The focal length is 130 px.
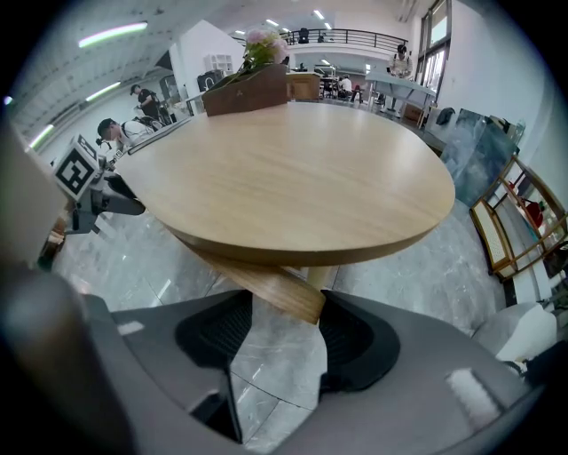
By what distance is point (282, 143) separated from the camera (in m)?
0.097

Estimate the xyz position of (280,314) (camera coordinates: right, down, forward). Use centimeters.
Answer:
(-2.1, 28.8, 38.3)

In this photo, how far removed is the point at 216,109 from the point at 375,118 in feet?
1.292

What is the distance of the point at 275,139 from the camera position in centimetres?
10.2

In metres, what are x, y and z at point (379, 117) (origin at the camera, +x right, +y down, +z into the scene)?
(0.212, -0.245, 0.218)

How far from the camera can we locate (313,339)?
331mm

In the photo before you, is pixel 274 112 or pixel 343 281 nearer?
pixel 274 112

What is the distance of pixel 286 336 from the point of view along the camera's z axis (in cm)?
34.1

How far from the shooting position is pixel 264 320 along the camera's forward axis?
1.220 feet

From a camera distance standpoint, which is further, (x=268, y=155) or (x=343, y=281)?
(x=343, y=281)

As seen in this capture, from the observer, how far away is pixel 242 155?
0.088m

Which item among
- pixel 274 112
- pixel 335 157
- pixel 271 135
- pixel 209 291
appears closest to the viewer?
pixel 335 157

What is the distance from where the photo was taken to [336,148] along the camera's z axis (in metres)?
0.090

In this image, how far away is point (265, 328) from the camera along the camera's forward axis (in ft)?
1.168

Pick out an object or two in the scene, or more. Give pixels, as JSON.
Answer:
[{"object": "light wooden drawer", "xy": [265, 289]}]

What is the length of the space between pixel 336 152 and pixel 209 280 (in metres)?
0.564

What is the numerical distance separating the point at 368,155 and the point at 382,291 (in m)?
0.518

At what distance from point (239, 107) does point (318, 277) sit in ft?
1.300
